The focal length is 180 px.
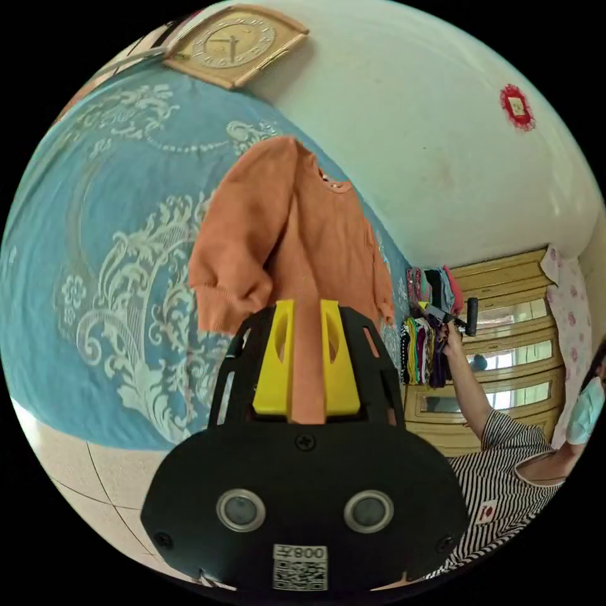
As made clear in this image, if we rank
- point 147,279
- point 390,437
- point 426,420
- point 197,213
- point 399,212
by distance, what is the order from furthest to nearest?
point 426,420 > point 399,212 > point 197,213 > point 147,279 > point 390,437

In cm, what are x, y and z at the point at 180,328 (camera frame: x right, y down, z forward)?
(-24.0, 3.8, 29.4)

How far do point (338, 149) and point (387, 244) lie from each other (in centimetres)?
94.3

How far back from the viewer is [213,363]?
330 mm

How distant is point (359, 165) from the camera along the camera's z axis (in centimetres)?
99.8

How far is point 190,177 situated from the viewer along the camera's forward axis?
1.081ft

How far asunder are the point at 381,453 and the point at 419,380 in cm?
153.9

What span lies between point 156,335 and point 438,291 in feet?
7.400

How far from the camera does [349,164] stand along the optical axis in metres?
1.003

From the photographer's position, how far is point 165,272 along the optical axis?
283mm

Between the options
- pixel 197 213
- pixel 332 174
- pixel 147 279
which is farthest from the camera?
pixel 332 174

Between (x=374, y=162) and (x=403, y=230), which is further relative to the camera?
(x=403, y=230)

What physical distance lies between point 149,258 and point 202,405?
0.311 meters

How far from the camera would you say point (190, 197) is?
0.333 meters

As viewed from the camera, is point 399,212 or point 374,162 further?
point 399,212

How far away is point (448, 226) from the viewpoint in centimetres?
138.7

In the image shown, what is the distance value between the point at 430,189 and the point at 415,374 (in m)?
1.534

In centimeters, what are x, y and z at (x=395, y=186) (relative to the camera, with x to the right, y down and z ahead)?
(73.2, -98.4, 112.1)

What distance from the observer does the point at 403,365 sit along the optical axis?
128.5cm

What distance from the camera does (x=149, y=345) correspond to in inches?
9.51

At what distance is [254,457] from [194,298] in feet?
1.176

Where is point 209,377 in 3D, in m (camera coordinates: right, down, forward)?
(-0.193, 0.140, 0.317)

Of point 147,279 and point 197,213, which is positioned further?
point 197,213
